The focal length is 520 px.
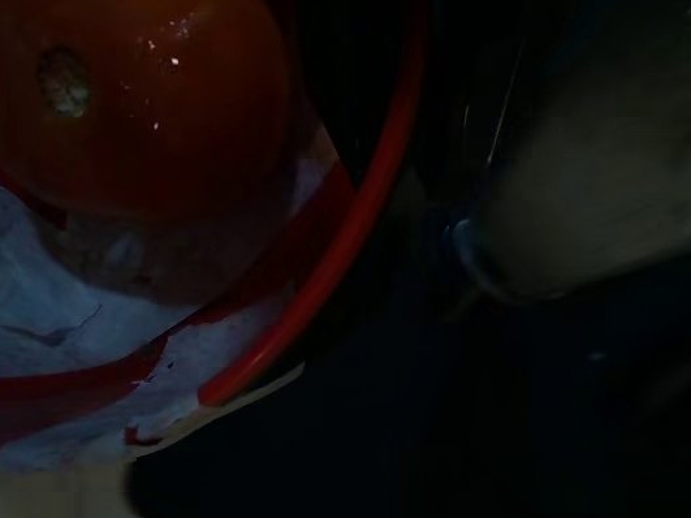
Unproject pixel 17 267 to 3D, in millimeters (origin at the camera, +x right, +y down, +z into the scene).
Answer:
(-79, 2, 126)

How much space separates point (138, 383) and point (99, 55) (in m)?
0.063

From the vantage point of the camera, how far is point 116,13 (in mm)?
90

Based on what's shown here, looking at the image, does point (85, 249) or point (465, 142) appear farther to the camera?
point (85, 249)

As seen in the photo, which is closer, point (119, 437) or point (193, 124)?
point (119, 437)

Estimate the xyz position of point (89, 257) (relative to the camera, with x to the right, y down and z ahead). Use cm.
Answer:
(-6.4, 0.0, 12.9)

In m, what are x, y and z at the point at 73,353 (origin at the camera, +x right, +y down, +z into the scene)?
(-0.062, 0.022, 0.118)

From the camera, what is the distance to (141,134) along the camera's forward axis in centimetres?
9.5

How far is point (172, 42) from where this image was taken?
0.300ft

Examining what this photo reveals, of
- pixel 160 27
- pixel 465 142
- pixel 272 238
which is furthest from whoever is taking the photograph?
pixel 272 238

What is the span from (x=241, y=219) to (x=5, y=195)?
0.195 ft

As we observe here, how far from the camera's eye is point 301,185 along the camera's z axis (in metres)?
0.119

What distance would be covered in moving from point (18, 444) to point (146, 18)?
0.073 m

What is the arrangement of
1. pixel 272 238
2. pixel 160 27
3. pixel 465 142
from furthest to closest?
pixel 272 238
pixel 160 27
pixel 465 142

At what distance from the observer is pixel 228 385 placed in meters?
0.065

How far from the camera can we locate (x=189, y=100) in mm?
94

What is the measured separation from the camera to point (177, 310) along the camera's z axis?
0.126 meters

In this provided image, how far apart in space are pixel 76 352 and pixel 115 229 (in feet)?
0.100

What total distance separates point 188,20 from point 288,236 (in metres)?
0.048

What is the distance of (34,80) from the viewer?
0.093 m

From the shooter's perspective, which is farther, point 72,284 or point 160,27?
point 72,284

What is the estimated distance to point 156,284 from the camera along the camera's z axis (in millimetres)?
128
